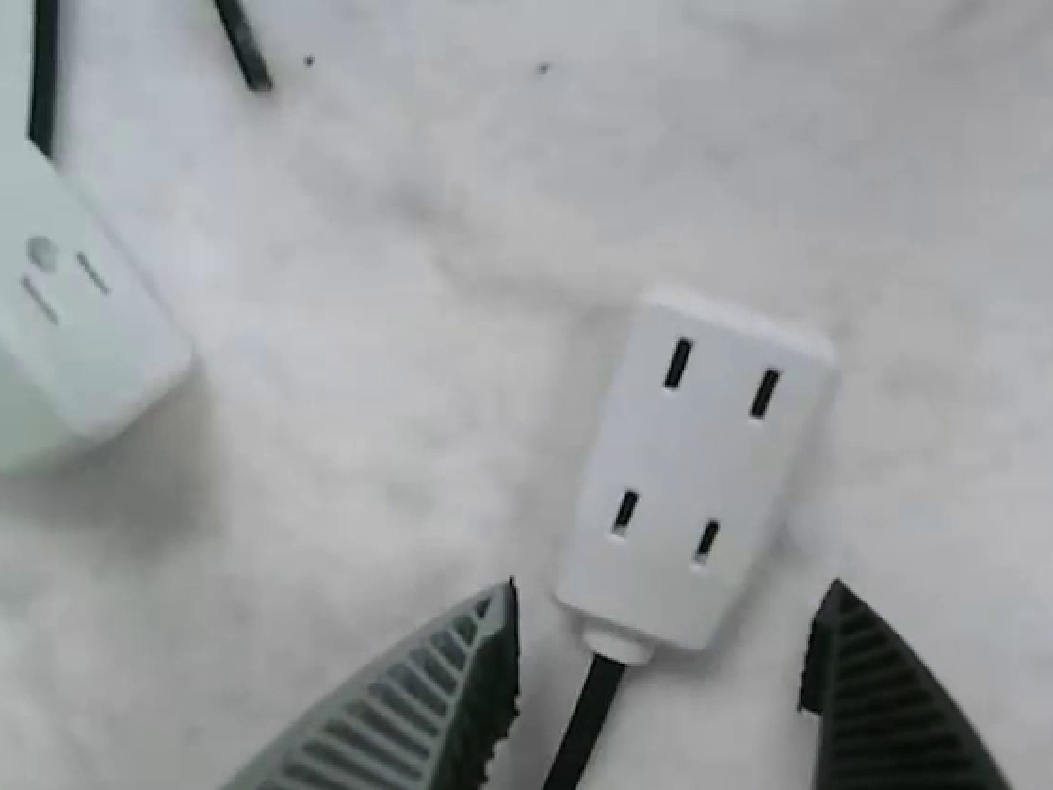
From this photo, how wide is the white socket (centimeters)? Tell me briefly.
Maybe 2.8 centimeters.

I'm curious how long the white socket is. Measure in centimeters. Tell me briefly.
Estimated 5.1 centimeters.

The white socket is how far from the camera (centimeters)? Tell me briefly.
12.0 centimeters.

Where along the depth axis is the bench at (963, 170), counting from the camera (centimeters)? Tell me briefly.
12.4 centimeters.

